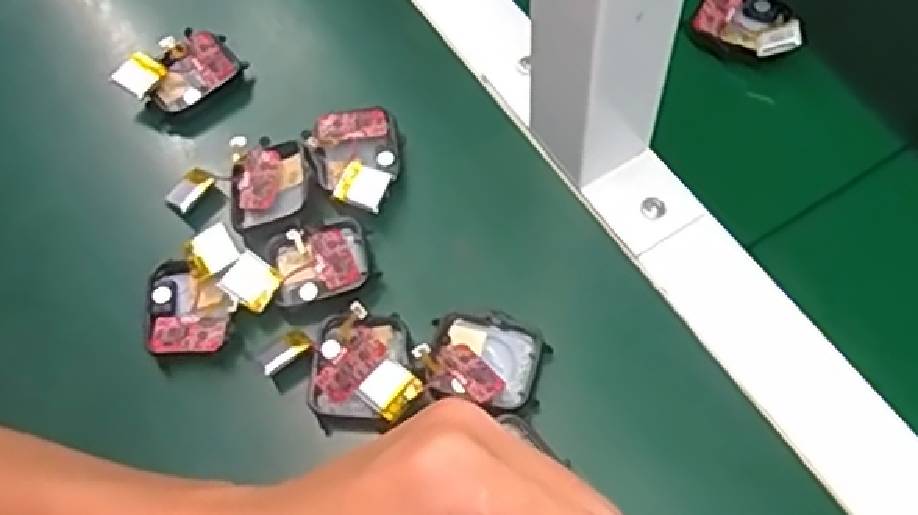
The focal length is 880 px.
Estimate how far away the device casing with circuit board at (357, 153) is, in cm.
39.2
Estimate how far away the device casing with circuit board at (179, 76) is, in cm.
42.6
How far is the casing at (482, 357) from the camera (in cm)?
35.1
